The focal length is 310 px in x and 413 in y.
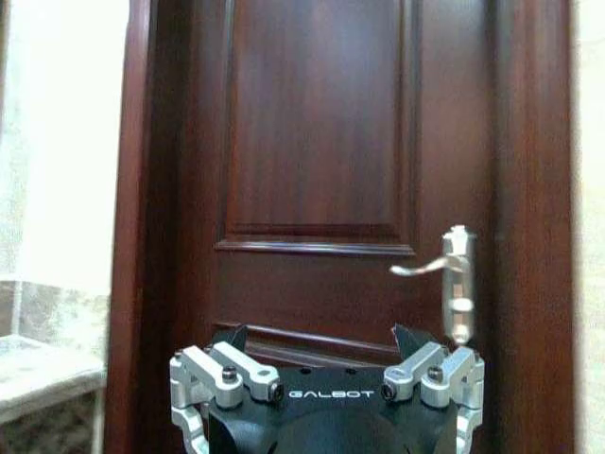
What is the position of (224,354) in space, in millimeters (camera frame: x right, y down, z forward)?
(-40, 44, 148)

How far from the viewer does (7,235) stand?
82.8 centimetres

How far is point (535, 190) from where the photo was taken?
0.389 meters

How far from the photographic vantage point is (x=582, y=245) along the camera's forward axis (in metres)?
0.381

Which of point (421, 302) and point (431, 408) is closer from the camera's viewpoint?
point (431, 408)

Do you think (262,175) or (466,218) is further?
(262,175)

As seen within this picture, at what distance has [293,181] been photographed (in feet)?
2.168

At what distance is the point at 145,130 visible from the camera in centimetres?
69.3

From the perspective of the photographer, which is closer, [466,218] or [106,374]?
[466,218]

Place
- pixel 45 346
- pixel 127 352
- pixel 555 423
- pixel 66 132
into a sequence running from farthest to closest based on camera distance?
pixel 66 132, pixel 45 346, pixel 127 352, pixel 555 423

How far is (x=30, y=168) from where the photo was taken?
0.879 m

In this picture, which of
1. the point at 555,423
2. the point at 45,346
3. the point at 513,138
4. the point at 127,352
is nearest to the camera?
the point at 555,423

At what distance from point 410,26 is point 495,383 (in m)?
0.476

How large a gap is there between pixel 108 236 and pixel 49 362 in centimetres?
23.2

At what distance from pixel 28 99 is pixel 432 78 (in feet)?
3.530

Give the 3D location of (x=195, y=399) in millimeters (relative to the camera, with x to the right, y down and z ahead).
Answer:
(-55, 62, 151)

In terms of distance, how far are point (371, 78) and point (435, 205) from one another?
0.223 m

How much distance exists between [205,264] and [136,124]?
281 millimetres

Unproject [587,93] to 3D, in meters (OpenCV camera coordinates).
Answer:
(0.353, -0.131, 0.392)

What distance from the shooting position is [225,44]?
29.85 inches

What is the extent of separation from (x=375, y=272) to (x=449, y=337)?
0.146 m

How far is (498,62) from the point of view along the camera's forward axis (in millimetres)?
471

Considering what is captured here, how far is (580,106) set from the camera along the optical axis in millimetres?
393
